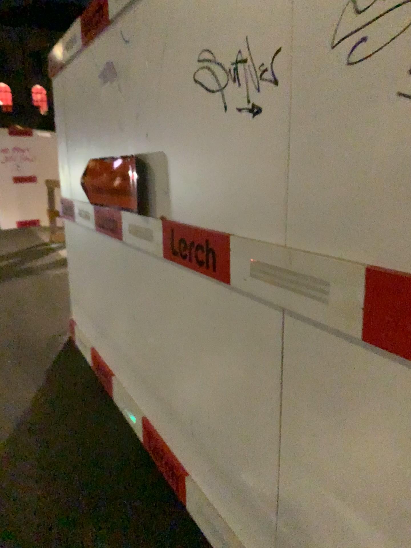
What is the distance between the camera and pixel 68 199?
118 inches

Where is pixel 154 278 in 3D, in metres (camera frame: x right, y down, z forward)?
(-0.21, 0.04, 1.89)

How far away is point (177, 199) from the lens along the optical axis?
1.63 metres

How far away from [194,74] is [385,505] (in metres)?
1.23

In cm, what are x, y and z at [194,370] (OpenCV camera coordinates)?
(-4, 37, 164)

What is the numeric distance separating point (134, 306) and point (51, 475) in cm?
83

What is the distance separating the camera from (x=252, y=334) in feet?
4.17

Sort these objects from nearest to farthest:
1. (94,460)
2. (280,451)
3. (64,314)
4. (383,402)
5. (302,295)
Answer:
(383,402) < (302,295) < (280,451) < (94,460) < (64,314)

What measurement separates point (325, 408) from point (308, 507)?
0.94ft

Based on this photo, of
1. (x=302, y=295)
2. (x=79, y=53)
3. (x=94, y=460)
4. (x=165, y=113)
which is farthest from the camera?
(x=79, y=53)

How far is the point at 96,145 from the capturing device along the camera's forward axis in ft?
8.06

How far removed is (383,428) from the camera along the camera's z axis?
892mm

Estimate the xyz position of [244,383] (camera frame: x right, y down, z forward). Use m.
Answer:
(0.12, 0.34, 1.34)

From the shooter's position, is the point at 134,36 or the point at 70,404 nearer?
the point at 134,36

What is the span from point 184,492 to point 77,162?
1.97 metres

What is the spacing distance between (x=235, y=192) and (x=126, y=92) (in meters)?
0.94

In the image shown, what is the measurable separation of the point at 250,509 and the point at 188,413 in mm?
440

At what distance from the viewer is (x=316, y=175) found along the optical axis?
3.21ft

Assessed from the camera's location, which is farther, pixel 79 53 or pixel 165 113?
pixel 79 53

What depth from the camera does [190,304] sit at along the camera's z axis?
1.61 metres

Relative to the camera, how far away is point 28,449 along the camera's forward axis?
221cm

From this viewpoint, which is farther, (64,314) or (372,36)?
(64,314)

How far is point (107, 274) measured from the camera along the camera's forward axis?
8.34ft
